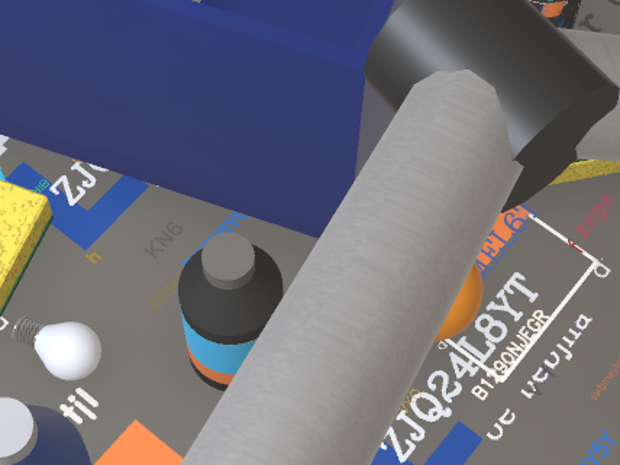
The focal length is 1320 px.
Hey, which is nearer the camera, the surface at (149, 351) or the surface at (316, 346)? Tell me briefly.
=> Going with the surface at (316, 346).
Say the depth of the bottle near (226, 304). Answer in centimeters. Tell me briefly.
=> Roughly 76.0 centimeters from the viewpoint.
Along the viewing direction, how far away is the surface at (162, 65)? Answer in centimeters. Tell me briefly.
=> Around 78.0 centimeters.
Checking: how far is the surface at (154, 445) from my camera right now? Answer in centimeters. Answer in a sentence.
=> The surface at (154, 445) sits about 84.3 centimeters away.
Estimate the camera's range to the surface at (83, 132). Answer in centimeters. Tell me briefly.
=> Close to 89.3 centimeters.
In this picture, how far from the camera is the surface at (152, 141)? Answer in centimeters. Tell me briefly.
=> Approximately 86.9 centimeters.
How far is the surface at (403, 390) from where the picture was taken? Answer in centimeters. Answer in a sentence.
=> I'd say 36.3 centimeters.
